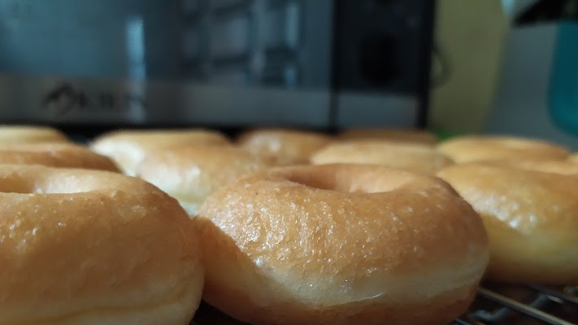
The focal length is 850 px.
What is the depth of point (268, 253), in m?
0.248
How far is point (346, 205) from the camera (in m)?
0.256
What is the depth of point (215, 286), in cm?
25.5
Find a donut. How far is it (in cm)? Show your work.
Location: (341, 252)
Opposite edges: (202, 244), (487, 257)
Size in the image = sqrt((487 - 202)^2 + (257 - 244)^2) = 285 px
Physical size: about 8.4 cm
Depth = focal length * physical size / size in the image = 850 * 8.4 / 285 = 25.1 cm
